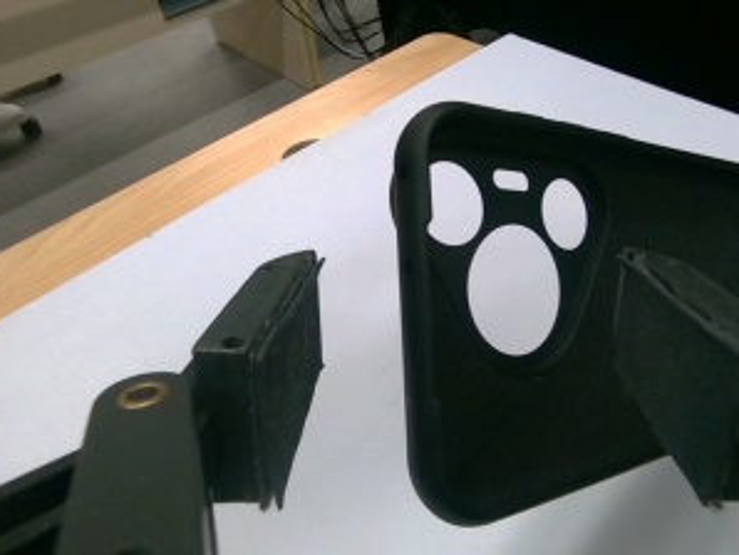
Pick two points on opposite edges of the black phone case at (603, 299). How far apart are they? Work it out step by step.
True size ≈ 7.8 cm
Edges: (593, 133), (615, 474)
Size in the image = √((615 - 593)² + (474 - 133)²) = 342 px
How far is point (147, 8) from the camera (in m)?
1.259
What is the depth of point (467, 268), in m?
0.109
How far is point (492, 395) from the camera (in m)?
0.106
